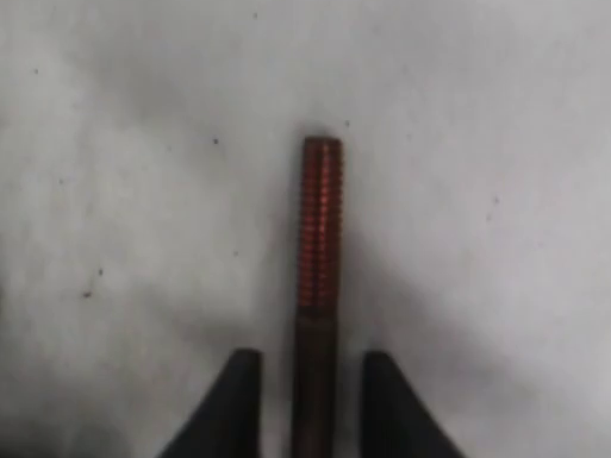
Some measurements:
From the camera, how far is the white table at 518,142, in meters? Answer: 0.115 m
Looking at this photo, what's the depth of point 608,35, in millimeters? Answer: 109 mm
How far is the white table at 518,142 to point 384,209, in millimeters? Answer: 29 mm
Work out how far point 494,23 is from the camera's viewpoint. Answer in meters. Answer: 0.112 m
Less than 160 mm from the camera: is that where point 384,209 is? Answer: yes
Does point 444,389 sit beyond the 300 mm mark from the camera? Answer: no
